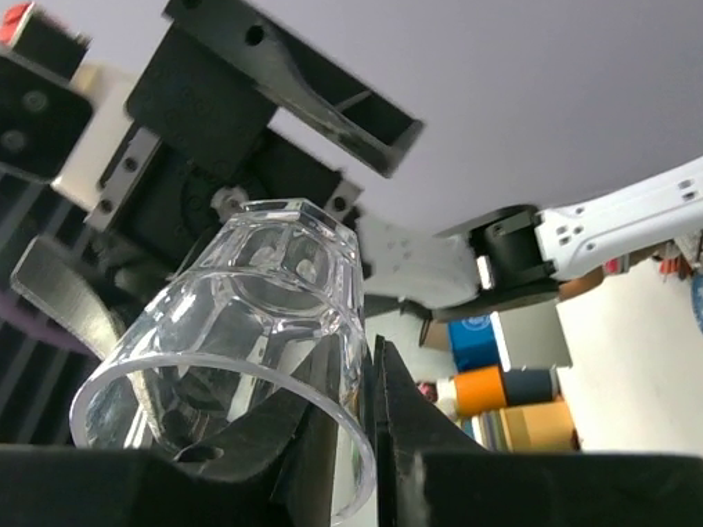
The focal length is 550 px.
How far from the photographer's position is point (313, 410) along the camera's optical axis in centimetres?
9.7

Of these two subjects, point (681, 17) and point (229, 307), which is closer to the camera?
point (229, 307)

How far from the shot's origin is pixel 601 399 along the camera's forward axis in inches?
88.66

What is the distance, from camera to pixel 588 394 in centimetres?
230.1

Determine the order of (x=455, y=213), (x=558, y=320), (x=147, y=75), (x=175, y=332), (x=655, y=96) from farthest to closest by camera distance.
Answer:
1. (x=558, y=320)
2. (x=455, y=213)
3. (x=655, y=96)
4. (x=147, y=75)
5. (x=175, y=332)

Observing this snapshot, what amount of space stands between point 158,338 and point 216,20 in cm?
12.3

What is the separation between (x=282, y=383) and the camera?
10.3cm

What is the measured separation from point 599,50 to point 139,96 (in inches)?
23.50

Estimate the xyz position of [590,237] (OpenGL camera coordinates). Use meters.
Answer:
(0.204, 0.023, -0.456)

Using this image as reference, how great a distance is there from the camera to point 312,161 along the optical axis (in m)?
0.225

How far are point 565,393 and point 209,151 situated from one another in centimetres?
251.4

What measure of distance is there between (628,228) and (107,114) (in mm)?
390

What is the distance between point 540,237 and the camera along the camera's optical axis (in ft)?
1.606

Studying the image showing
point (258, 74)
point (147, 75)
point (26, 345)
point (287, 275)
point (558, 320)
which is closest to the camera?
point (287, 275)

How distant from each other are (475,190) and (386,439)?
2.379ft

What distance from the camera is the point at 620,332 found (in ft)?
7.772

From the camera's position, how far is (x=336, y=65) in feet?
0.642

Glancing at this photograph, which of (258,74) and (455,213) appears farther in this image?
(455,213)

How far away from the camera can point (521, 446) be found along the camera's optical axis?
2.396 metres

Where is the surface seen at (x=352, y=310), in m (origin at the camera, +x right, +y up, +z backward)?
(0.000, -0.012, -0.134)

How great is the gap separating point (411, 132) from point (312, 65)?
0.044 m

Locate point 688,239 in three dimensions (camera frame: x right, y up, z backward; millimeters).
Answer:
(623, 44, -972)
